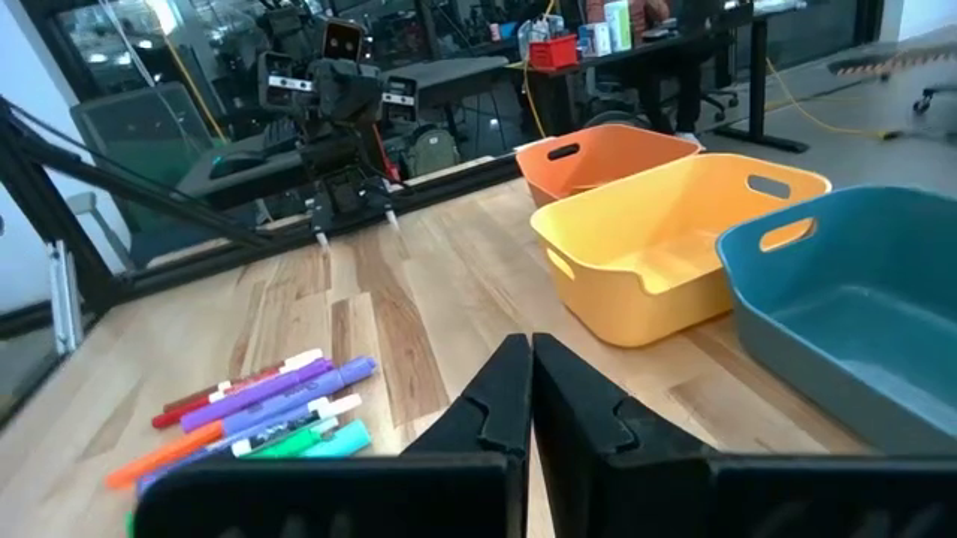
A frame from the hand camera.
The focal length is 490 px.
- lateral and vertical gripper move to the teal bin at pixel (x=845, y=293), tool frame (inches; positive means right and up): +9.9, -3.3
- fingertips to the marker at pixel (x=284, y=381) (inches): 13.9
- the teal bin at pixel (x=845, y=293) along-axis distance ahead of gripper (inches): 8.9
